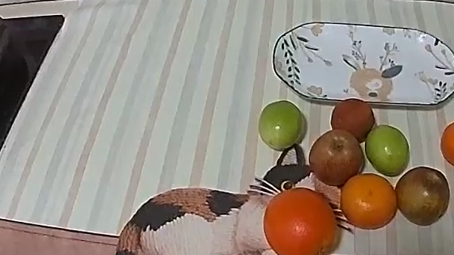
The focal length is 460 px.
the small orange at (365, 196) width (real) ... 6.3cm
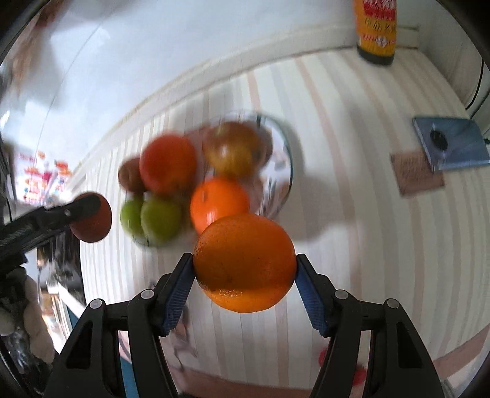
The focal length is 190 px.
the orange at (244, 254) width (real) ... 5.5cm
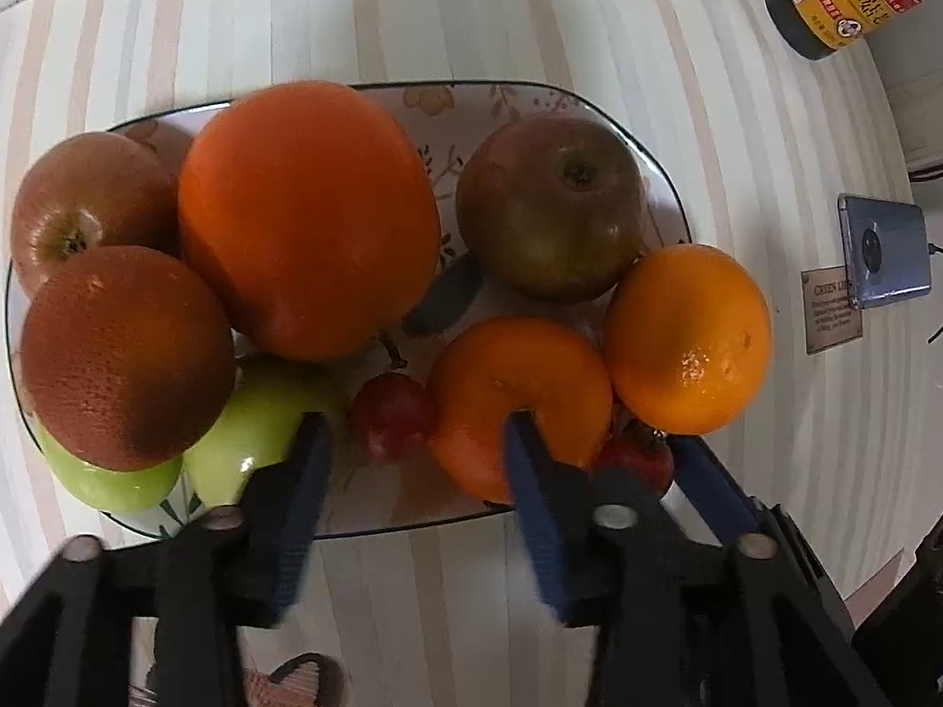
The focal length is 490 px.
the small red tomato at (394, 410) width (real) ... 2.4cm
